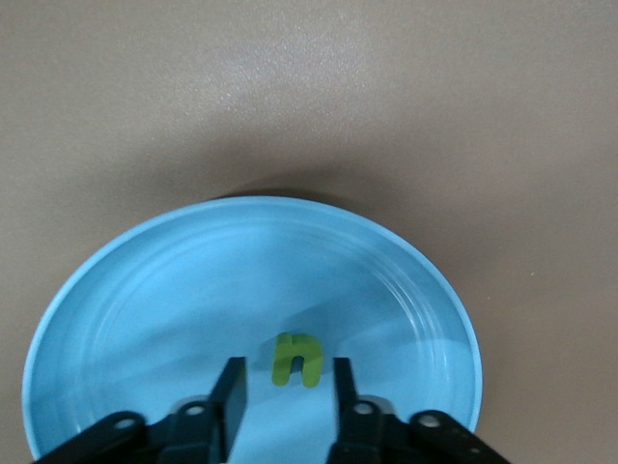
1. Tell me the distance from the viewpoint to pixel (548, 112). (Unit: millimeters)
165 millimeters
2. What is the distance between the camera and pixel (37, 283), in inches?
6.4 inches
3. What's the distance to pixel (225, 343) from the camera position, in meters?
0.173 meters
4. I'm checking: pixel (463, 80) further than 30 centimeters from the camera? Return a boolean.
false
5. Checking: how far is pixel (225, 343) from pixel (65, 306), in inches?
2.6 inches
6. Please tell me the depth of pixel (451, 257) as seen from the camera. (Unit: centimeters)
17.9 centimeters
